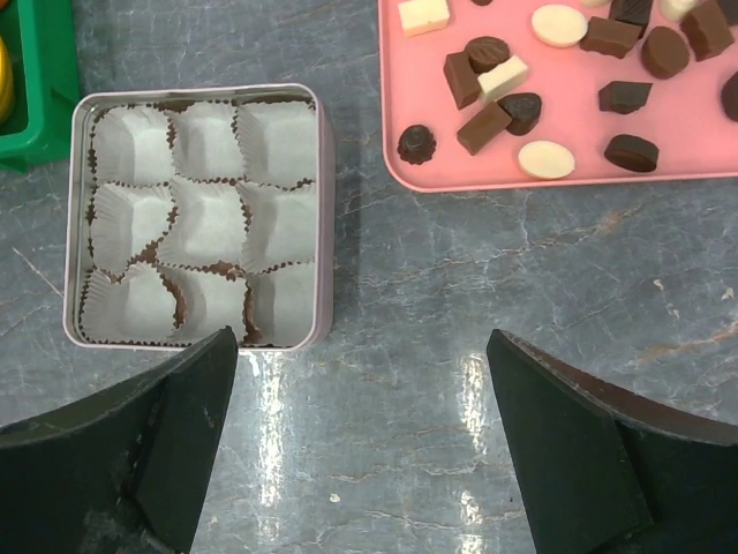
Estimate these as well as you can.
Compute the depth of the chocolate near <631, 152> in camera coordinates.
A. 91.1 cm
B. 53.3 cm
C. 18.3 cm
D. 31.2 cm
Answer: D
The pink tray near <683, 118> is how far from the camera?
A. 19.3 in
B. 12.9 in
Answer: B
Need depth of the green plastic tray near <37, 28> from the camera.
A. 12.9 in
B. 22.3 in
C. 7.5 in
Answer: A
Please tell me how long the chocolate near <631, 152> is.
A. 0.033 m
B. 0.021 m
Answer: A
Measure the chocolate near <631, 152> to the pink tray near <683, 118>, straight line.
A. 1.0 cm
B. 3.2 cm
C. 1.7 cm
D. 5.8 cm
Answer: D
